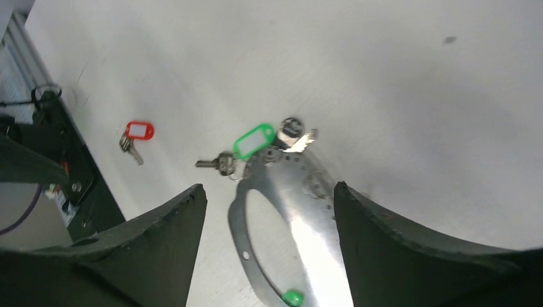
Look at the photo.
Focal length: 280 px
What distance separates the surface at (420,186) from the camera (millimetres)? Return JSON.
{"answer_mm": 208}

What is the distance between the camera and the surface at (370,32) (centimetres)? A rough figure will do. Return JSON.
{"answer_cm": 23}

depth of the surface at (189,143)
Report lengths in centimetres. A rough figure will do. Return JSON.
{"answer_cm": 31}

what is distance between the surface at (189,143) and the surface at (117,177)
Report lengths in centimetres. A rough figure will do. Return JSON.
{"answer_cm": 14}

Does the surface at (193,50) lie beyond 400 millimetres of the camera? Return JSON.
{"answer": false}

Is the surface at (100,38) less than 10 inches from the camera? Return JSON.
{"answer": false}

